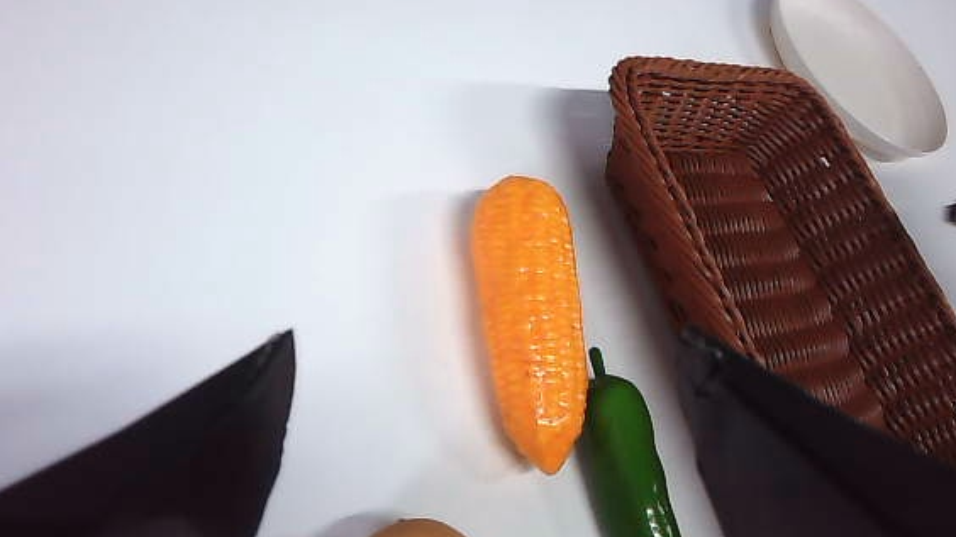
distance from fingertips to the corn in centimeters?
18.9
